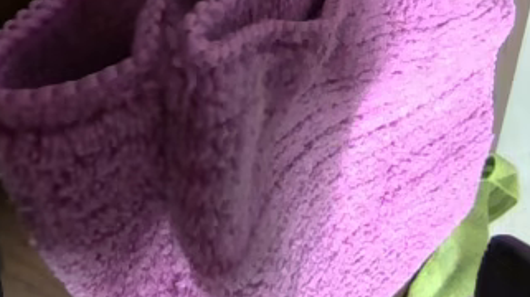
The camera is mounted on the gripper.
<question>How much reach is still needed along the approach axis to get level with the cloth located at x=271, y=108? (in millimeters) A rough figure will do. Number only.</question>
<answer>11</answer>
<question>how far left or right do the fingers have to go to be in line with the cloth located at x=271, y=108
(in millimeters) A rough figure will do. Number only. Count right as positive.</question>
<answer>9</answer>
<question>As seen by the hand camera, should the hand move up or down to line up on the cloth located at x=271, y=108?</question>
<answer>up</answer>
